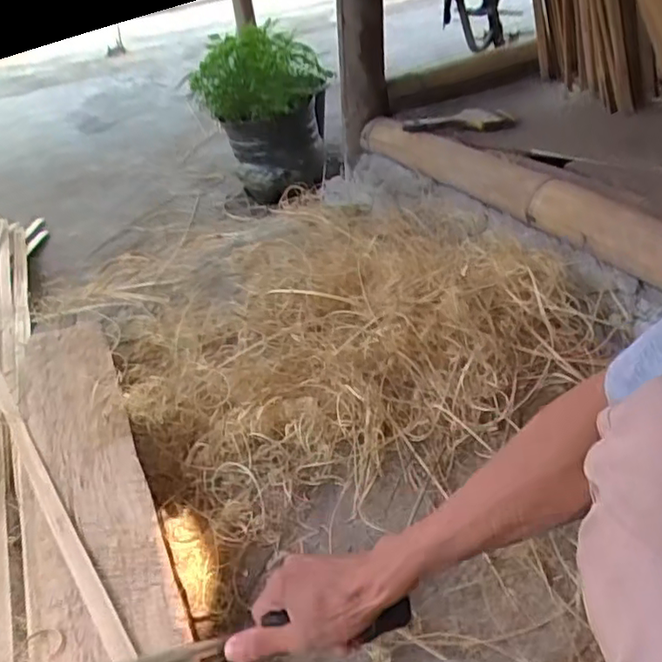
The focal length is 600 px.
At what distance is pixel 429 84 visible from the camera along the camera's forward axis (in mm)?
1222

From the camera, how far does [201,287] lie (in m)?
1.083

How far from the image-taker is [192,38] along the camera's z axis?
8.205 ft

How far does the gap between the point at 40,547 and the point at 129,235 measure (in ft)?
3.079

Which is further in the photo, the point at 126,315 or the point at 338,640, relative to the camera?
the point at 126,315

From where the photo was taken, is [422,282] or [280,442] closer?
[280,442]

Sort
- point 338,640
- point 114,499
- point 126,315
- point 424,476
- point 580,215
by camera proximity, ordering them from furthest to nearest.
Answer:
point 126,315
point 580,215
point 424,476
point 114,499
point 338,640

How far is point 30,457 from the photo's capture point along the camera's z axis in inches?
28.18

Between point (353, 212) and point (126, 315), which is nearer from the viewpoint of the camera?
point (126, 315)

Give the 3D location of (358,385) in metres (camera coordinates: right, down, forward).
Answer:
(0.038, 0.074, 0.823)

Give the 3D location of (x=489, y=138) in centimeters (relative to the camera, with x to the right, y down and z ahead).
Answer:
(29.1, -35.4, 110.7)

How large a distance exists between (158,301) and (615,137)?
89.3cm

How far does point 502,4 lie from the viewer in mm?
1368

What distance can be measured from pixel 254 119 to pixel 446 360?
0.774 m

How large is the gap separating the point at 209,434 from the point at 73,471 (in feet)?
0.554

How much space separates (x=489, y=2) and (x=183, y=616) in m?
1.387

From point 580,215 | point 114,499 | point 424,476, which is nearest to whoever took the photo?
point 114,499

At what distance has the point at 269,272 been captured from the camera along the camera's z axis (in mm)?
961

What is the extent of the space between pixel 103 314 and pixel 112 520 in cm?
50.8

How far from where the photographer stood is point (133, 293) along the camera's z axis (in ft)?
3.641

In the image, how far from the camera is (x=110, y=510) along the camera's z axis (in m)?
0.645

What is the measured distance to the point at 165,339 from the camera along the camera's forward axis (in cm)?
100.8

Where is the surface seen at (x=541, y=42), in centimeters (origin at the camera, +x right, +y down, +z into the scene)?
(47.9, -65.8, 137.0)
